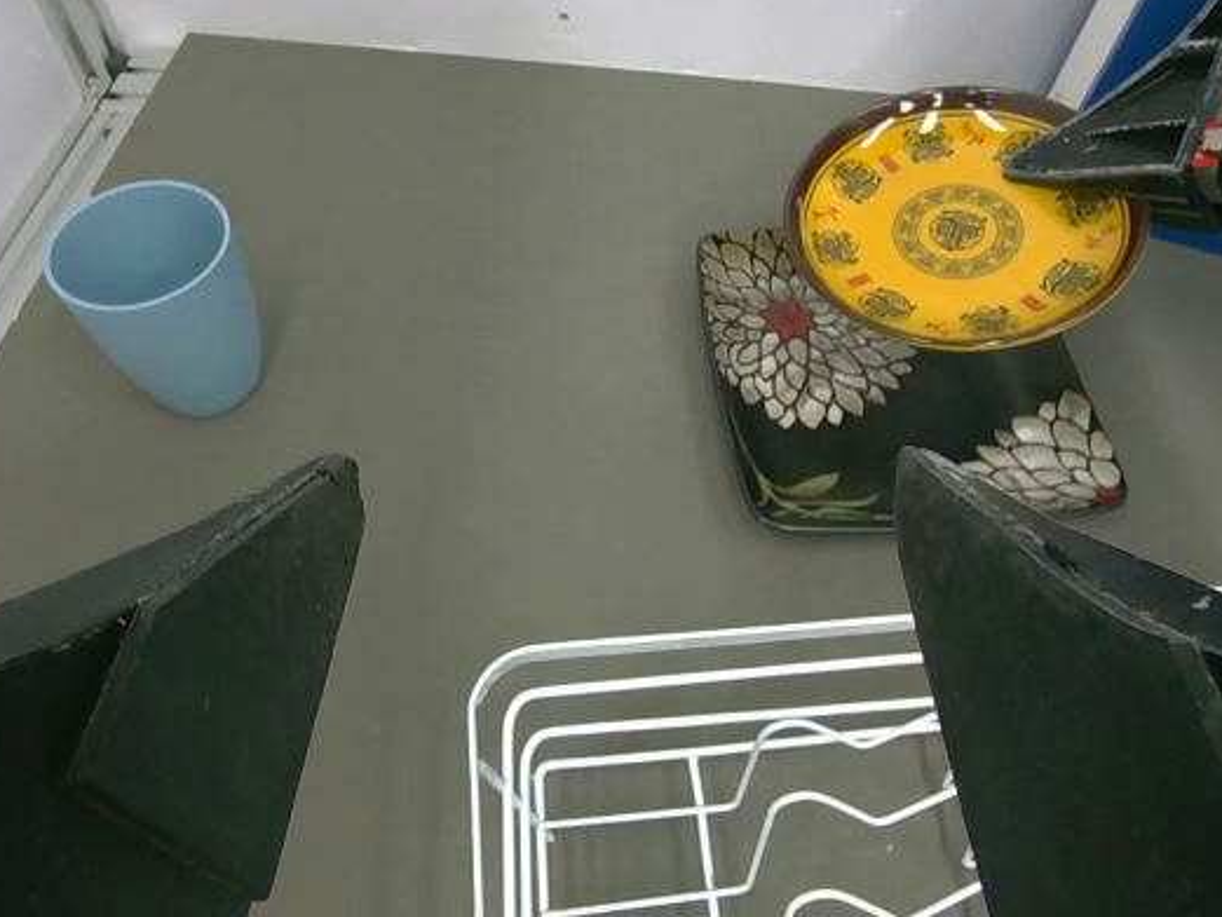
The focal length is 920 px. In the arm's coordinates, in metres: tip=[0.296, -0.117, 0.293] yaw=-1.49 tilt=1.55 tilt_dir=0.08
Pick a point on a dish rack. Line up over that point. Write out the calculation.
Dish rack: pixel (732, 770)
Where the gripper would land: (575, 835)
Gap right in the picture ≈ 0.064 m
Gap up in the picture ≈ 0.026 m
Picture right, in the arm's axes = (cos(yaw), sin(yaw)) = (cos(-1.49), sin(-1.49)) = (0.081, -0.997)
Picture up, in the arm's axes = (-sin(yaw), cos(yaw)) = (0.997, 0.081)
Move = gap right · picture right + gap up · picture up = 0.064 · (0.081, -0.997) + 0.026 · (0.997, 0.081) = (0.031, -0.062) m
Target = tip + move = (0.296, -0.117) + (0.031, -0.062) = (0.327, -0.179) m
Distance to move = √(0.031² + (-0.062)²) = 0.069 m
Lined up to begin with (within 0.02 m)? 0.069 ≥ 0.02, so no
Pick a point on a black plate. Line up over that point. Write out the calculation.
Black plate: pixel (826, 395)
Where the gripper would land: (575, 835)
Gap right in the picture ≈ 0.127 m
Gap up in the picture ≈ 0.213 m
Picture right, in the arm's axes = (cos(yaw), sin(yaw)) = (cos(-1.49), sin(-1.49)) = (0.081, -0.997)
Picture up, in the arm's axes = (-sin(yaw), cos(yaw)) = (0.997, 0.081)
Move = gap right · picture right + gap up · picture up = 0.127 · (0.081, -0.997) + 0.213 · (0.997, 0.081) = (0.223, -0.109) m
Target = tip + move = (0.296, -0.117) + (0.223, -0.109) = (0.519, -0.226) m
Distance to move = √(0.223² + (-0.109)²) = 0.248 m
Lined up to begin with (within 0.02 m)? 0.248 ≥ 0.02, so no
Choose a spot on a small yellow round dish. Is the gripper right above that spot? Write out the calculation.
Small yellow round dish: pixel (946, 254)
Where the gripper would land: (575, 835)
Gap right in the picture ≈ 0.155 m
Gap up in the picture ≈ 0.213 m
Picture right, in the arm's axes = (cos(yaw), sin(yaw)) = (cos(-1.49), sin(-1.49)) = (0.081, -0.997)
Picture up, in the arm's axes = (-sin(yaw), cos(yaw)) = (0.997, 0.081)
Move = gap right · picture right + gap up · picture up = 0.155 · (0.081, -0.997) + 0.213 · (0.997, 0.081) = (0.225, -0.137) m
Target = tip + move = (0.296, -0.117) + (0.225, -0.137) = (0.521, -0.254) m
Distance to move = √(0.225² + (-0.137)²) = 0.263 m
Lined up (within 0.02 m)? 0.263 ≥ 0.02, so no
